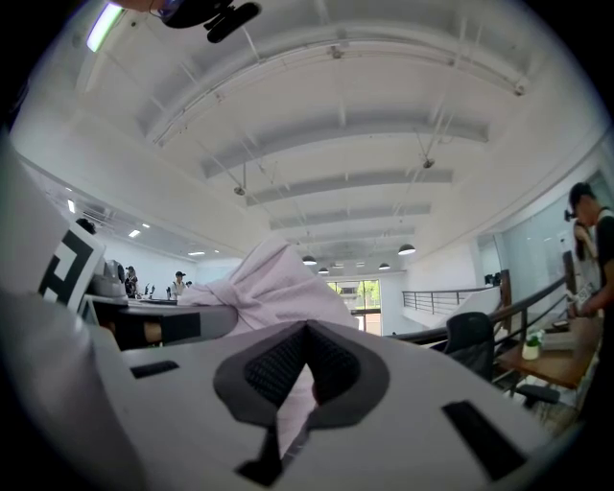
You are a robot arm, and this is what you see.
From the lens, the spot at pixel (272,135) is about 2.07 metres away.
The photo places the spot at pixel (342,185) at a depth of 3.33 metres.
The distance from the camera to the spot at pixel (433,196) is 3.41 metres.
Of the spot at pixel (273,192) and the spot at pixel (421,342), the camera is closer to the spot at pixel (421,342).
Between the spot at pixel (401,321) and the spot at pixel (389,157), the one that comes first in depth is the spot at pixel (389,157).
